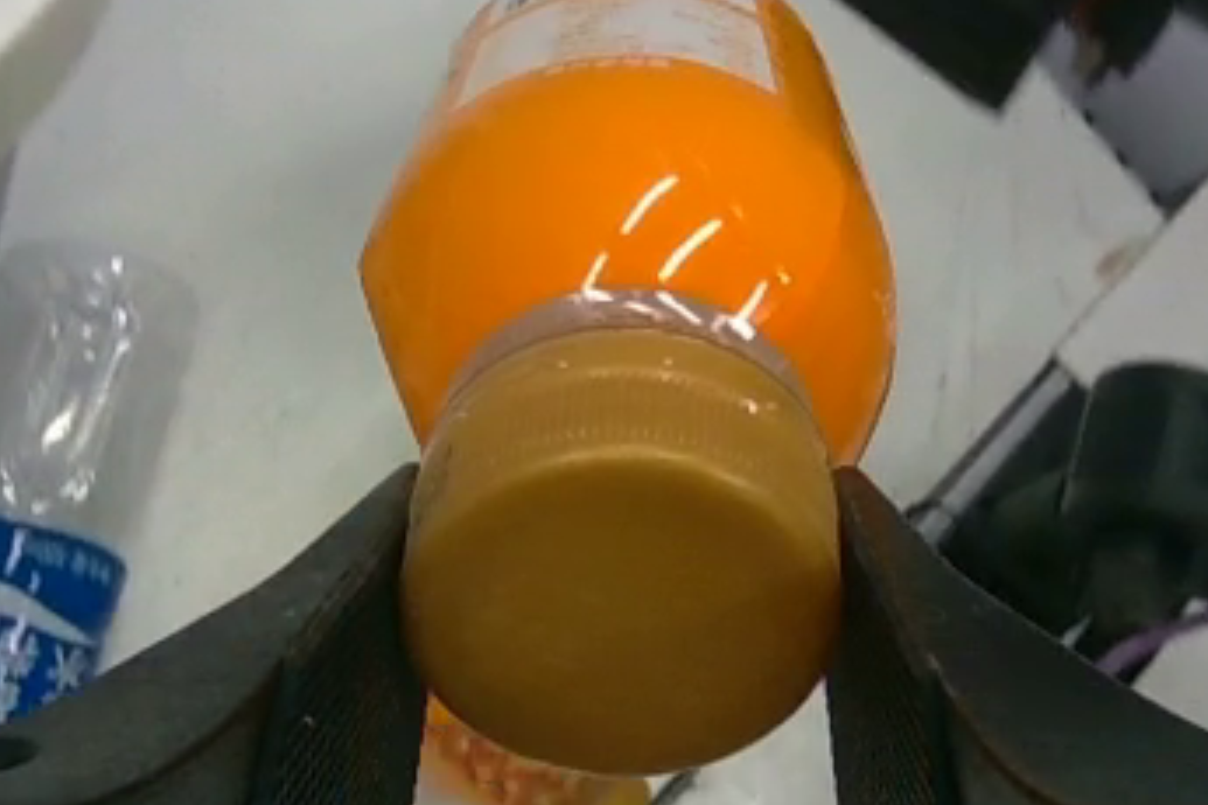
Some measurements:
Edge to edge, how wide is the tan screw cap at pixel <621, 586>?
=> roughly 38 millimeters
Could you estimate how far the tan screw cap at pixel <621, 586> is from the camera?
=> 120 millimeters, roughly.
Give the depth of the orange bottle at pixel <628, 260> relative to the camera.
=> The depth is 144 millimeters.
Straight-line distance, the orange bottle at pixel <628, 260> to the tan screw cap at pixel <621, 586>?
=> 39 millimeters or so.
